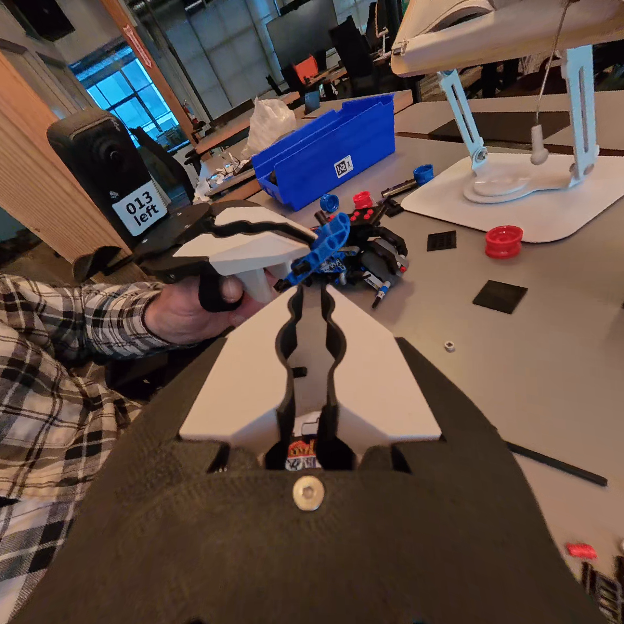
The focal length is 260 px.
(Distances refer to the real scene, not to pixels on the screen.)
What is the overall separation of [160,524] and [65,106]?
5.81 m

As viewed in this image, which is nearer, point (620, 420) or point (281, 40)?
point (620, 420)

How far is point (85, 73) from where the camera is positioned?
176.02 inches

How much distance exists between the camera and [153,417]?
0.07 metres

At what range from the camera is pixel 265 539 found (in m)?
0.04

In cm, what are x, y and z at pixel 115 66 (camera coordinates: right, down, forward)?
(-345.6, -431.2, 459.7)

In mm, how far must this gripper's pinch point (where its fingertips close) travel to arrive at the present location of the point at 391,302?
163

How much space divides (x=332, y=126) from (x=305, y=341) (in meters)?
0.65

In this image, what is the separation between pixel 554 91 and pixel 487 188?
2214mm

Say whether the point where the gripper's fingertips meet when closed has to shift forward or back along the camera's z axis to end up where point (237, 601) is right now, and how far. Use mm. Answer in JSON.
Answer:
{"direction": "back", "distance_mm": 115}

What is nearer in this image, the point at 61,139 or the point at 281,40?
the point at 61,139

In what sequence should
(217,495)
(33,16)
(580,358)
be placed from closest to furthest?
1. (217,495)
2. (580,358)
3. (33,16)

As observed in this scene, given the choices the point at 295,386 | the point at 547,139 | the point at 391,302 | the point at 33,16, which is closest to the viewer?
the point at 295,386

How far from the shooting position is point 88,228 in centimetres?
64.0

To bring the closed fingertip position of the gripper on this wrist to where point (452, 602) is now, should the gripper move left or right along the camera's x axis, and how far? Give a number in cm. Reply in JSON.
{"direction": "right", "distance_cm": 2.0}

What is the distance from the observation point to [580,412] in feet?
0.54

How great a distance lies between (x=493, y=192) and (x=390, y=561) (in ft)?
1.35

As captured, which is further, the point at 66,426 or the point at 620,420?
the point at 66,426

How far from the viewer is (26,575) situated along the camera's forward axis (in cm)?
19.0

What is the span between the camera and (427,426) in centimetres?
6.6

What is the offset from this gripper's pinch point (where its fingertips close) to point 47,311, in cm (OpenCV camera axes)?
(-33.6, 1.4, 18.0)

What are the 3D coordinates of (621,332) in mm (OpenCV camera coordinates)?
(220, 15, 186)

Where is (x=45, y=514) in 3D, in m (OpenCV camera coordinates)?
(-0.215, 0.163, 0.211)

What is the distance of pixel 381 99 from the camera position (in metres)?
0.54

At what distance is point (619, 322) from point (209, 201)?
35.96 inches

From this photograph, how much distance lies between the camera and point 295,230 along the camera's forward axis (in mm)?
160

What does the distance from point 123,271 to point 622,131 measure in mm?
945
